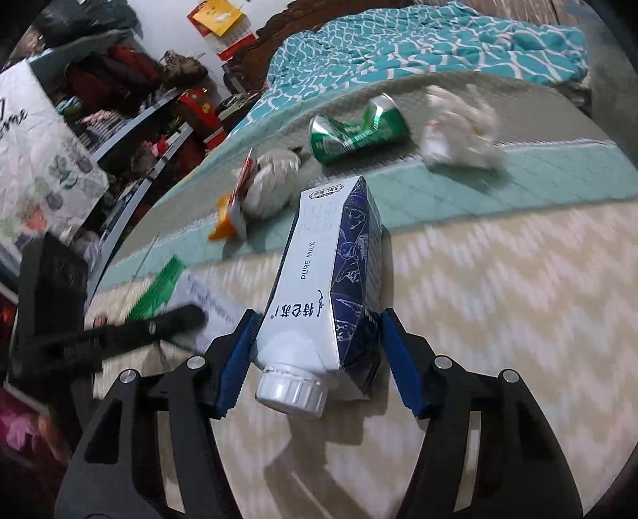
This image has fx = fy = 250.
the spot at (363, 252) distance to camera (m) ... 0.118
the spot at (327, 454) z distance from camera (m) ... 0.101
the spot at (316, 354) z distance from camera (m) ... 0.088
d(the spot at (175, 377), the spot at (316, 354)) (m) ... 0.052
the spot at (175, 377)/the spot at (361, 366) farther from lens ... spot at (361, 366)
distance from camera to the spot at (112, 279) (m) ... 0.445
the spot at (112, 279) distance from the spot at (361, 366) (m) ... 0.627
